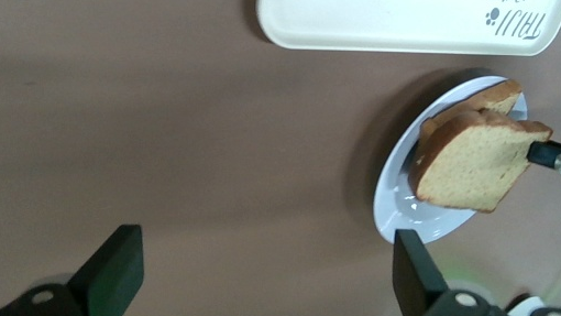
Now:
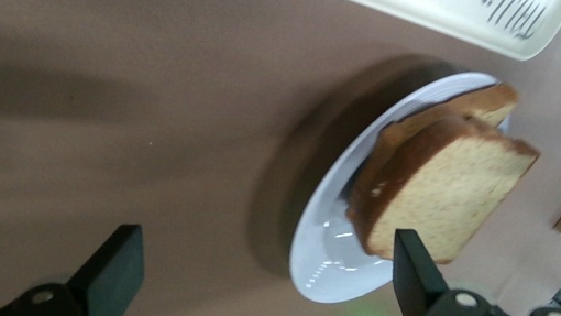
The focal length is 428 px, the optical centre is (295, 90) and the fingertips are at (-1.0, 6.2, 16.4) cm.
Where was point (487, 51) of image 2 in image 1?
[499, 55]
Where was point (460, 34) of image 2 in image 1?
[472, 51]
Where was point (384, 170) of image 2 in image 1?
[423, 148]
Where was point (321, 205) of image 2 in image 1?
[389, 176]
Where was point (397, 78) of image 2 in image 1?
[432, 86]
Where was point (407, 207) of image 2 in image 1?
[441, 171]
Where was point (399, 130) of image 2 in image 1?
[433, 123]
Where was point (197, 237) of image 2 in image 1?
[313, 205]
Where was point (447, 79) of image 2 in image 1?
[463, 85]
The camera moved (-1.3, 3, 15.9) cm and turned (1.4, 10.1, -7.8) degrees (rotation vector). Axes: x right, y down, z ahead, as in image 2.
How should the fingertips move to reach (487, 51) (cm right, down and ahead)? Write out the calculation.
Match in image 1: (499, 55)
Lens distortion: small
Corrected for the turn = (499, 55) rotated by (-1.4, -10.1, 7.8) degrees = (415, 89)
Disparity in x = 415 - 487 = -72 px
Pixels from centre = 415 - 295 = 120 px
Depth = (focal length * move right - pixels from centre * move ahead) / disparity = (428 * (-1.3) - 120 * 15.9) / (-72) = (-556.4 - 1908) / (-72) = -2464.4 / (-72) = 34.2 cm
Right of the camera = (x - centre x) * depth / focal length = (487 - 295) * 34.2 / 428 = 15.3 cm
Down from the camera = (y - centre y) * depth / focal length = (51 - 90) * 34.2 / 428 = -3.1 cm
Offset = (right, down, depth) - fingertips = (15.3, -3.1, 34.2) - (-1.0, 6.2, 16.4) = (16.3, -9.3, 17.8) cm
Between the fingers? no
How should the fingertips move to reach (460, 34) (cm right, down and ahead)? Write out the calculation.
Match in image 1: (472, 51)
Lens distortion: small
Corrected for the turn = (472, 51) rotated by (-1.4, -10.1, 7.8) degrees = (392, 81)
Disparity in x = 392 - 460 = -68 px
Pixels from centre = 392 - 295 = 97 px
Depth = (focal length * move right - pixels from centre * move ahead) / disparity = (428 * (-1.3) - 97 * 15.9) / (-68) = (-556.4 - 1542.3) / (-68) = -2098.7 / (-68) = 30.9 cm
Right of the camera = (x - centre x) * depth / focal length = (460 - 295) * 30.9 / 428 = 11.9 cm
Down from the camera = (y - centre y) * depth / focal length = (34 - 90) * 30.9 / 428 = -4.0 cm
Offset = (right, down, depth) - fingertips = (11.9, -4.0, 30.9) - (-1.0, 6.2, 16.4) = (12.9, -10.2, 14.5) cm
Between the fingers? no
